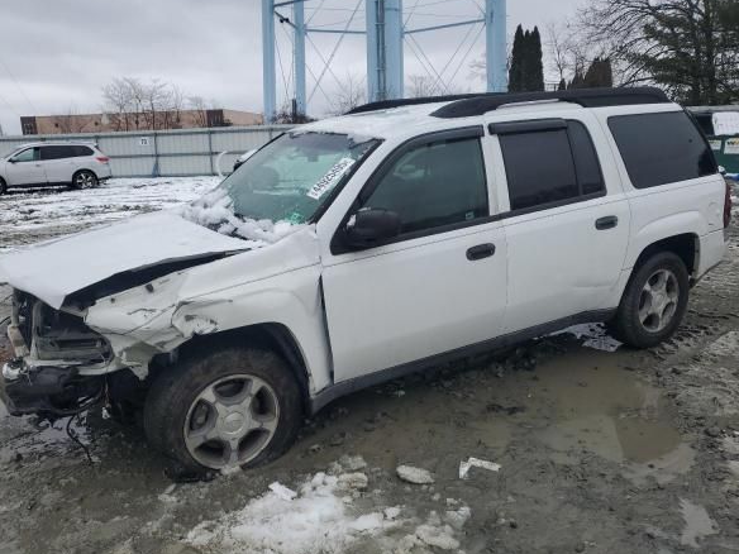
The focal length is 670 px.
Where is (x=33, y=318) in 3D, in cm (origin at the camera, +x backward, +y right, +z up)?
(-342, -170, -21)

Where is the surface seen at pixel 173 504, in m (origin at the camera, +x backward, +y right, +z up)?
(-3.25, -0.94, -1.10)

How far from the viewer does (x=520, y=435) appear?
3.87 metres

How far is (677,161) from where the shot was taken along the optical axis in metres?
4.97

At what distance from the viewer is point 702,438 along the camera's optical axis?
3765 millimetres

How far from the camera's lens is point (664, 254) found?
4.92m

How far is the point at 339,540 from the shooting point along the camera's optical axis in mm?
2912

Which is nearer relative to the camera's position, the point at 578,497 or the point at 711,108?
the point at 578,497

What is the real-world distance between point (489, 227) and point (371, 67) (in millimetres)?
25371

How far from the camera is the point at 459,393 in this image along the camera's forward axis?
14.6 ft

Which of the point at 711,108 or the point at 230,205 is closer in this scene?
the point at 230,205

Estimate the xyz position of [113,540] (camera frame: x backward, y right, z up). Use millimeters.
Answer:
(-2993, -1139, -1173)

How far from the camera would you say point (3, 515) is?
10.7 feet

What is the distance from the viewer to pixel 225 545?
2.90 meters

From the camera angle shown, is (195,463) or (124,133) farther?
(124,133)

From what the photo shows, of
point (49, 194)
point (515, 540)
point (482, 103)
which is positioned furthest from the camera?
point (49, 194)

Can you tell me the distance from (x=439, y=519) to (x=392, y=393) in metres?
1.45

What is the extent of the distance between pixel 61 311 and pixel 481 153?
8.10ft

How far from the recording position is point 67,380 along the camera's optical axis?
3126mm

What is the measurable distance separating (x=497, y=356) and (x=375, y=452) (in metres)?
1.66

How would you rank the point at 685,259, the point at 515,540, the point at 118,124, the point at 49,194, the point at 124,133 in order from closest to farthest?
the point at 515,540, the point at 685,259, the point at 49,194, the point at 124,133, the point at 118,124

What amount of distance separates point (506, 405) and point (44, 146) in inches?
848

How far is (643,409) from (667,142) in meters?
2.02
